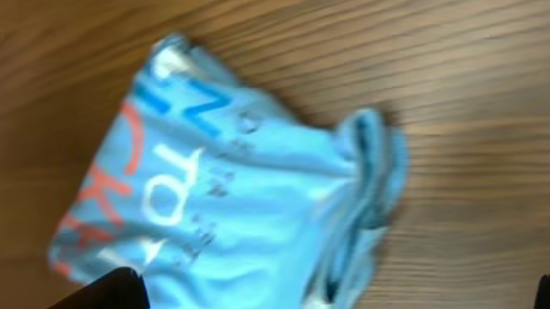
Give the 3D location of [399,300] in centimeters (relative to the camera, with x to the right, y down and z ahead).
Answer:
(8.8, 10.2, 34.3)

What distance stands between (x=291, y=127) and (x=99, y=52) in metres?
0.195

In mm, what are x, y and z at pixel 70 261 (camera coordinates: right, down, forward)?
(-146, 76, 385)

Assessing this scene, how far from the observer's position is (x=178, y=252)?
0.356 metres

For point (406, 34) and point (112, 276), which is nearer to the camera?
point (112, 276)

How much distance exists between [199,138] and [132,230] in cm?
8.8

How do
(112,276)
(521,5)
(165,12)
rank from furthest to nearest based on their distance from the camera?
(165,12) > (521,5) > (112,276)

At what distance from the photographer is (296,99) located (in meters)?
0.355

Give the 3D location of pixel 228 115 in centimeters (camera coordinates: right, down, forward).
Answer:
(-2.9, -2.6, 32.6)

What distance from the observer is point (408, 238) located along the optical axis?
1.101 feet

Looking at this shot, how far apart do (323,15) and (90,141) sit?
22.1 cm

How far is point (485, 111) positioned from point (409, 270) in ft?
0.397

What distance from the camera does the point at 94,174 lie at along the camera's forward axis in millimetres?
380

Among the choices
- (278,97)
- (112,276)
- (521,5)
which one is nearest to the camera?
(112,276)

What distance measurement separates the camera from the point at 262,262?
0.328m

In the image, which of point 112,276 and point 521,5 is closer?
point 112,276

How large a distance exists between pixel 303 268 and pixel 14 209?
0.940 feet

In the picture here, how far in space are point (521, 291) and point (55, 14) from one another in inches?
16.43

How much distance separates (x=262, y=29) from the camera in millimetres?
359

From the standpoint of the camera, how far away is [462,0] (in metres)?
0.304

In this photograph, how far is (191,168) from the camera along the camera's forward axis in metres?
0.338

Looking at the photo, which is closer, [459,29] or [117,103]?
[459,29]

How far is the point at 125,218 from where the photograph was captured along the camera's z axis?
1.219ft
